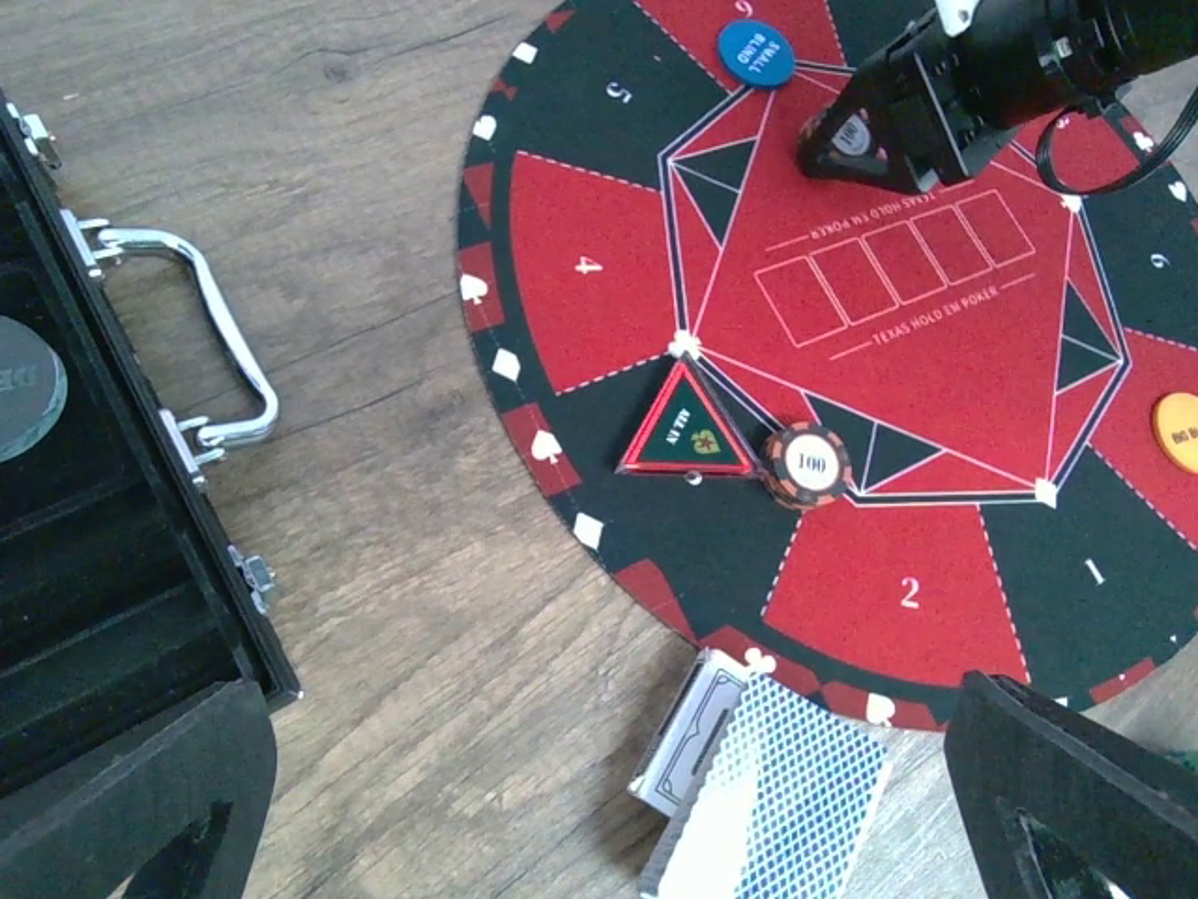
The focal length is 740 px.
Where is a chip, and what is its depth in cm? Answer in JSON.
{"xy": [809, 469], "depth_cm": 33.8}
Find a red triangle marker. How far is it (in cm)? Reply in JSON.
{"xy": [687, 435], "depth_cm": 34.0}
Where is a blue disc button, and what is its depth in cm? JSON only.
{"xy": [755, 51], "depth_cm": 43.1}
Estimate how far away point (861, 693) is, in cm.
32.4
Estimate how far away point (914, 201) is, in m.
0.425
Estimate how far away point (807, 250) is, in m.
0.396
